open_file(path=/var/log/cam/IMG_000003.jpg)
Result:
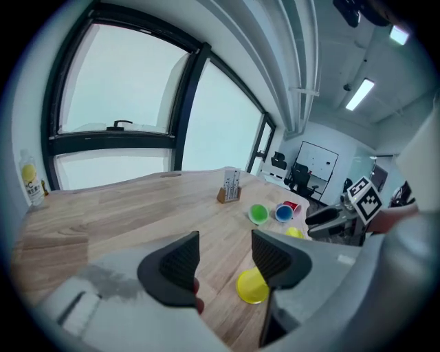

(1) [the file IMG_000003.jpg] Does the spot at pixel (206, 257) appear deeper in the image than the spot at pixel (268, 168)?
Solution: no
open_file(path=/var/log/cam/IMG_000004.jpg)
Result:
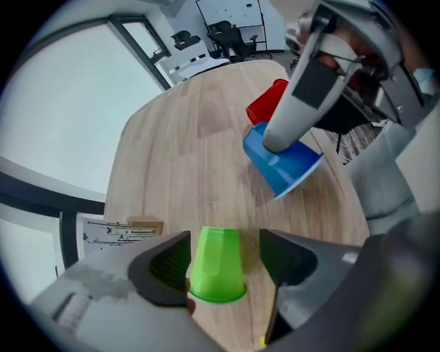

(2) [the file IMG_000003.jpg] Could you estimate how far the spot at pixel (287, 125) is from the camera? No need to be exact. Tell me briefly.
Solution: That's 2.34 meters.
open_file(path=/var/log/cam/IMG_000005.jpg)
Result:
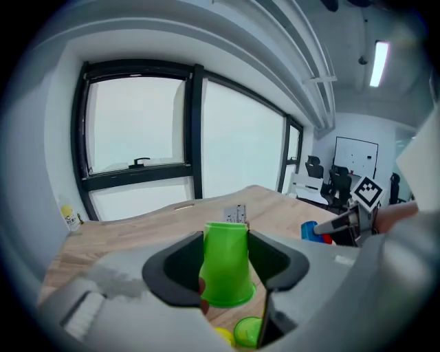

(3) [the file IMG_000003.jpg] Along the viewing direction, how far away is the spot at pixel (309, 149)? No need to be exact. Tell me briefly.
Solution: I'd estimate 2.44 meters.
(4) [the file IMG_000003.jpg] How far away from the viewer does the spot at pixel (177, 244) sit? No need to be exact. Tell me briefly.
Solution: It's roughly 0.06 meters from the lens.
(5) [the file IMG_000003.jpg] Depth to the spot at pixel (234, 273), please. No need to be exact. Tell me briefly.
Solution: The camera is 0.17 meters from the spot at pixel (234, 273).
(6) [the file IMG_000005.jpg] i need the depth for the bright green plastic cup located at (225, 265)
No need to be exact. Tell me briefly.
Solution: Looks like 0.08 meters.
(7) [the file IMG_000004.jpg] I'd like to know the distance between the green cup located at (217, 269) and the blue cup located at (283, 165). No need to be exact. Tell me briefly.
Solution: 0.11 meters
